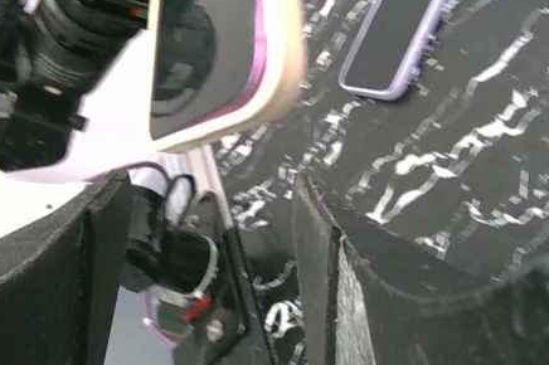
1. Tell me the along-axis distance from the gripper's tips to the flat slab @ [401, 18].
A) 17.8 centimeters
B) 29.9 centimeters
B
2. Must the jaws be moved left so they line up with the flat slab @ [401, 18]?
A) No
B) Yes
A
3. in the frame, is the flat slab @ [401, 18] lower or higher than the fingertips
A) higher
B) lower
A
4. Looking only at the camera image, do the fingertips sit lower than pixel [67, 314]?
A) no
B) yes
A
